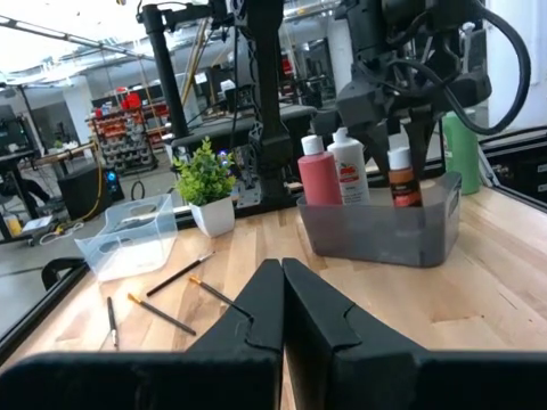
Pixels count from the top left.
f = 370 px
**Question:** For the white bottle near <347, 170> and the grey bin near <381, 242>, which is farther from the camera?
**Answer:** the white bottle

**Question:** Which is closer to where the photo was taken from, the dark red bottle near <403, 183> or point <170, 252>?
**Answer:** the dark red bottle near <403, 183>

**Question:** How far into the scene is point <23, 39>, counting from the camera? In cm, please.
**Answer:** 420.8 centimeters

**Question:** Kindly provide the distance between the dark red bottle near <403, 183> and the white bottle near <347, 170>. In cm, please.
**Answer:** 11.3 centimeters

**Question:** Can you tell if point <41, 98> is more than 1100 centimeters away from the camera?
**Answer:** no

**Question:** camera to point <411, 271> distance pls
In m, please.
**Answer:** 0.453 meters

